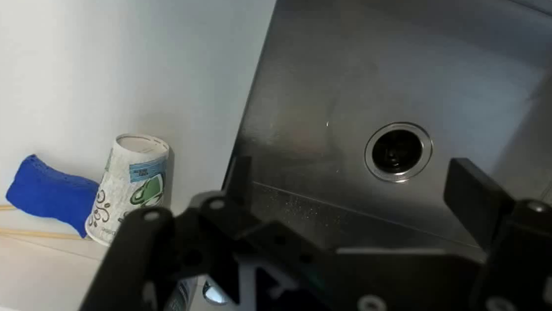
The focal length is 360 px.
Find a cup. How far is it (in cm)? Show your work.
Location: (132, 182)
Endpoints: (101, 181), (163, 203)
Size in the image = sqrt((163 - 101)^2 + (203 - 181)^2) = 66 px
Physical size ≈ 7.3 cm
Distance = focal length * physical size / size in the image = 360 * 7.3 / 66 = 39.8 cm
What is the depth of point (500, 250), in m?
0.09
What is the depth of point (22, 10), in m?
0.39
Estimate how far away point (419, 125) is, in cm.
50.6
